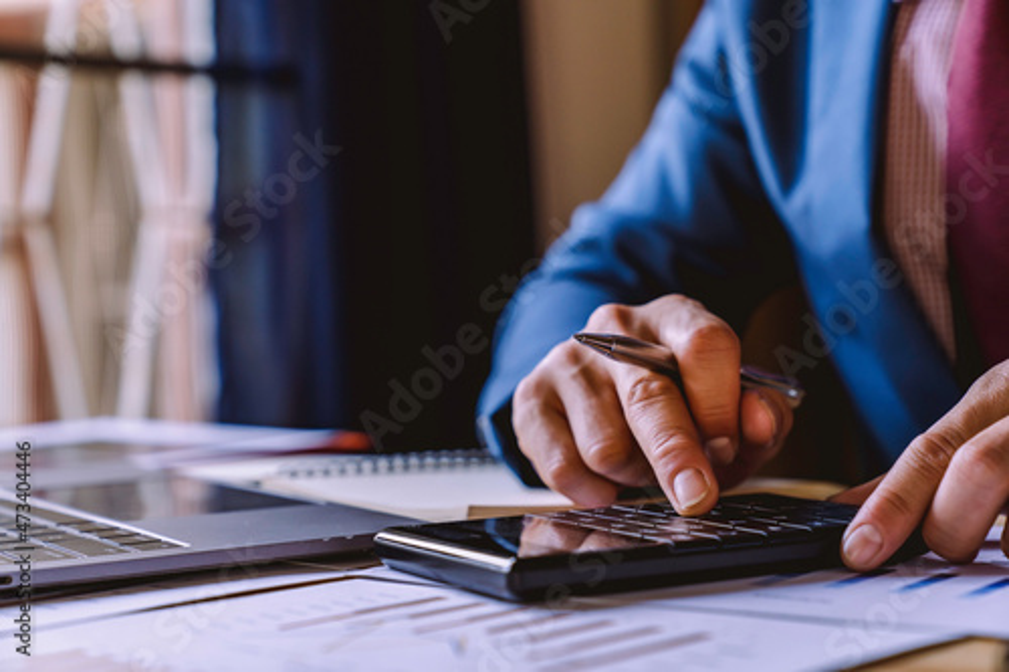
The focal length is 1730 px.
I'm curious how wide the black pen is. In cm, please. -> 1.1 cm
From end to end, how long is the calculator (cm)? -> 17.0 cm
Where along the depth axis is the calculator, counting from the camera (cm)? -> 54.3 cm
Compare the black pen with the spiral notebook: which one is closer to the camera? -> The black pen
